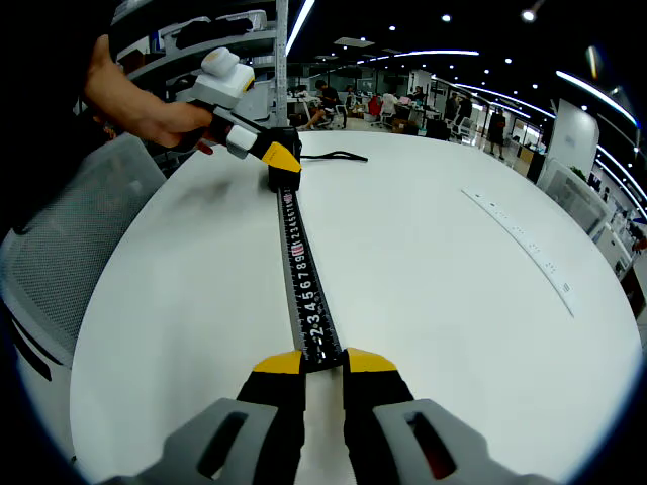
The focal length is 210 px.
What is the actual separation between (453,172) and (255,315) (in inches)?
18.90

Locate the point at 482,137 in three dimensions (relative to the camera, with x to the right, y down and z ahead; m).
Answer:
(4.176, -3.009, 4.052)

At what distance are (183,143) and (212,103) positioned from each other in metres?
0.066

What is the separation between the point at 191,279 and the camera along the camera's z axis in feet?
0.547

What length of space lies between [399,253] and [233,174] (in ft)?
1.023

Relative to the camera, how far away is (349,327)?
0.142 meters

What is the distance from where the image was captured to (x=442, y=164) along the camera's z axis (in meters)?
0.437

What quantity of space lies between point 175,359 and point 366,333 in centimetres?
14.1

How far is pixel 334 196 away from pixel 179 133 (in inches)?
8.86

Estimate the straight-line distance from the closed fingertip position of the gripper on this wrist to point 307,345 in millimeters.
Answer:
18

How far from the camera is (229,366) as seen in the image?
11.5 centimetres

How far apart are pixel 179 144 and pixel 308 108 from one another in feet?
14.936

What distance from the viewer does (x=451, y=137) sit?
4.181 m

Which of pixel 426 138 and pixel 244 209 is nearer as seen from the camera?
pixel 244 209

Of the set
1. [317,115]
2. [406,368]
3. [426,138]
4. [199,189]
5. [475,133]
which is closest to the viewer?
[406,368]

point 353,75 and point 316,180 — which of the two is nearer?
point 316,180

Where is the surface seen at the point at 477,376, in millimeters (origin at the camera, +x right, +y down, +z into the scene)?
(109, 92, 106)

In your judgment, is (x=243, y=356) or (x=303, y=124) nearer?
(x=243, y=356)

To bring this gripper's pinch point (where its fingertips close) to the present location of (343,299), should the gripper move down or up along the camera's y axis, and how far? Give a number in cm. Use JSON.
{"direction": "up", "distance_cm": 2.4}

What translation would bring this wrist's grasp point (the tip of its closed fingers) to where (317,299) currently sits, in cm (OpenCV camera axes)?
(-1.1, -2.7, 2.0)

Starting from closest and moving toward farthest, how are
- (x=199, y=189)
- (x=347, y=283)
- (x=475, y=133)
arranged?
1. (x=347, y=283)
2. (x=199, y=189)
3. (x=475, y=133)

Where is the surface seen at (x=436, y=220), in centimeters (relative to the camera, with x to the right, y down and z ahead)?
(13.8, -3.7, 24.6)

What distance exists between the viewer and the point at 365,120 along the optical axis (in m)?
4.749

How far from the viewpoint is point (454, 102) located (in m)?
3.921

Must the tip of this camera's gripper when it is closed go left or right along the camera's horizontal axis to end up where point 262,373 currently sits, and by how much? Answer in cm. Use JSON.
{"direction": "left", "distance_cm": 3.2}

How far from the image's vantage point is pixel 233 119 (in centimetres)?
20.2

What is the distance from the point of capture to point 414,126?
12.840 feet
